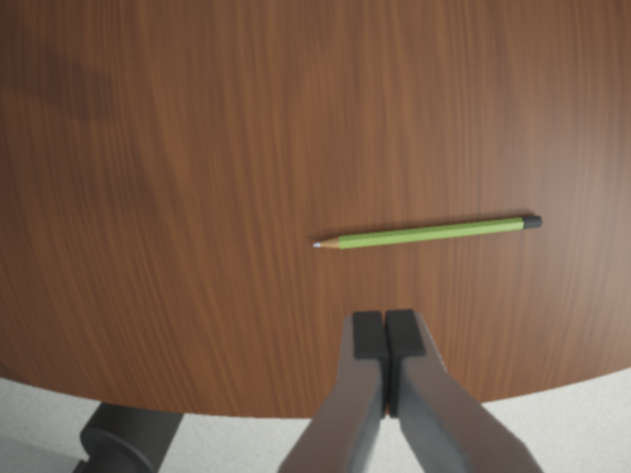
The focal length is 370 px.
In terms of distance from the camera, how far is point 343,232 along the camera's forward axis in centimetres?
21.5

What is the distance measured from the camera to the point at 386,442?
1110 millimetres

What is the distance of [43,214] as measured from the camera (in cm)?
23.0

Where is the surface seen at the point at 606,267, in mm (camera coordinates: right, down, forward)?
(204, 24, 207)

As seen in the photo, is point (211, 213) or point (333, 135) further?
point (211, 213)

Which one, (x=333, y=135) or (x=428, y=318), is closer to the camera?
(x=333, y=135)

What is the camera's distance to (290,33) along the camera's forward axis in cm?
17.9

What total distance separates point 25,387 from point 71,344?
158.1 centimetres

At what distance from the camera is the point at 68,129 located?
0.207 meters

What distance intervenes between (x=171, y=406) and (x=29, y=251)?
6.82 inches

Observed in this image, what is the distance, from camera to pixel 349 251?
0.218 m

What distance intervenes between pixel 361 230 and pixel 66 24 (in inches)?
9.38

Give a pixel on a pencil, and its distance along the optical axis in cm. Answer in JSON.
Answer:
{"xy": [433, 233], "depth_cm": 20.3}

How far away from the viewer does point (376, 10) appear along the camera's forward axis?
171 millimetres

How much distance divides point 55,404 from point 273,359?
162.2 centimetres

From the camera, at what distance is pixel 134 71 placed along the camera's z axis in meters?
0.191

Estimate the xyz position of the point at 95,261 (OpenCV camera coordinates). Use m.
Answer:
(-0.159, 0.019, 0.238)

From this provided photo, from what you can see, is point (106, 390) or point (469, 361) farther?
point (106, 390)
